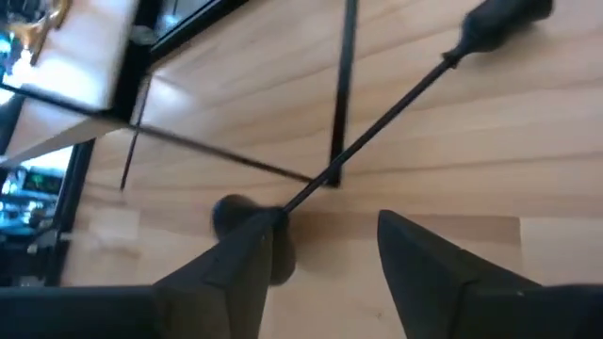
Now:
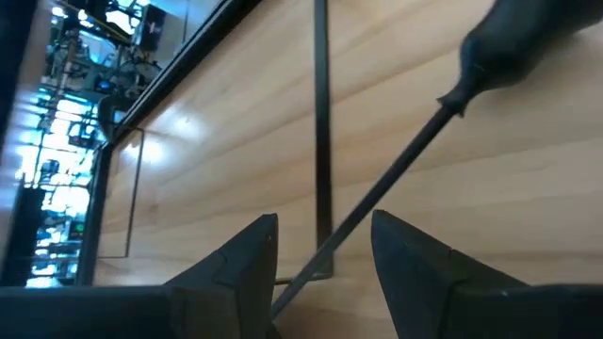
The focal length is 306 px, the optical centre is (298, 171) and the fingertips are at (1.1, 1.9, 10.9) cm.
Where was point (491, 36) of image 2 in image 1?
[483, 16]
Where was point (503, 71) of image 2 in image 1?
[489, 38]
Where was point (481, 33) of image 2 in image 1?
[477, 13]
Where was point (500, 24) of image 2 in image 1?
[490, 6]
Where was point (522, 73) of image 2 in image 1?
[498, 44]
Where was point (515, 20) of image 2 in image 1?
[499, 8]
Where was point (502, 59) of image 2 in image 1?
[488, 29]
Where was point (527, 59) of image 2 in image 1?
[503, 34]
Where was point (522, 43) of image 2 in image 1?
[501, 21]
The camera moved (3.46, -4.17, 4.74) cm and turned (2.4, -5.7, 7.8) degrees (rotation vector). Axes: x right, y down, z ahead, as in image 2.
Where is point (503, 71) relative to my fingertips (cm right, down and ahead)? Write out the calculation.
Match in image 1: (489, 38)
Lens distortion: small
Without the rotation = (489, 38) rotated by (-2.4, 5.7, -7.8) degrees = (509, 17)
Disparity in y = 17 - 71 = -54 px
Pixels from centre = 17 - 171 = -154 px
Depth = (focal length · move down - pixels from centre · move ahead) / disparity = (306 · (-4.17) - (-154) · 4.74) / (-54) = (-1276.02 - (-729.96)) / (-54) = -546.06 / (-54) = 10.1 cm
Right of the camera = (x - centre x) · depth / focal length = (503 - 298) · 10.1 / 306 = 6.8 cm
Down from the camera = (y - centre y) · depth / focal length = (71 - 171) · 10.1 / 306 = -3.3 cm
Offset = (right, down, depth) - fingertips = (6.8, -3.3, 10.1) - (1.1, 1.9, 10.9) = (5.7, -5.2, -0.8) cm
Between the fingers? no
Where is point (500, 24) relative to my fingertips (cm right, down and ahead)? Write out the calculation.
Match in image 1: (490, 6)
Lens distortion: small
Without the rotation = (490, 6) rotated by (-2.4, 5.7, -7.8) degrees = (505, -16)
Disparity in y = -16 - 24 = -40 px
Pixels from centre = -16 - 171 = -187 px
Depth = (focal length · move down - pixels from centre · move ahead) / disparity = (306 · (-4.17) - (-187) · 4.74) / (-40) = (-1276.02 - (-886.38)) / (-40) = -389.64 / (-40) = 9.7 cm
Right of the camera = (x - centre x) · depth / focal length = (500 - 298) · 9.7 / 306 = 6.4 cm
Down from the camera = (y - centre y) · depth / focal length = (24 - 171) · 9.7 / 306 = -4.7 cm
Offset = (right, down, depth) - fingertips = (6.4, -4.7, 9.7) - (1.1, 1.9, 10.9) = (5.3, -6.6, -1.2) cm
Between the fingers? no
